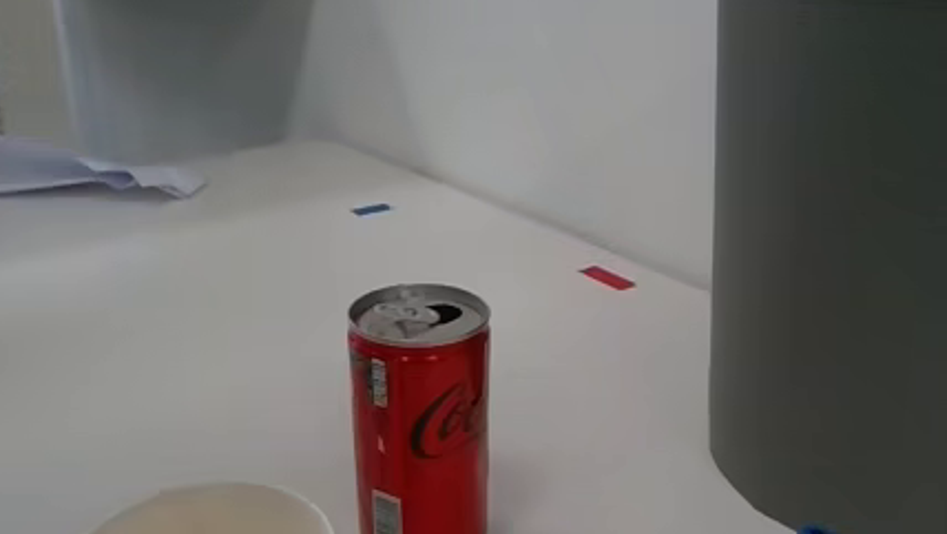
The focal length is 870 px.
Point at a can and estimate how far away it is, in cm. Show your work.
Location: (421, 375)
Edges: (355, 428), (485, 428)
Apparent size = 485 − 355 = 130 px
Physical size ≈ 4.8 cm
Depth = focal length × physical size / apparent size = 870 × 4.8 / 130 = 32.1 cm
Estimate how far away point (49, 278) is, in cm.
62.3
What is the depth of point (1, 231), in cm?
71.2
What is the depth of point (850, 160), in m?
0.294
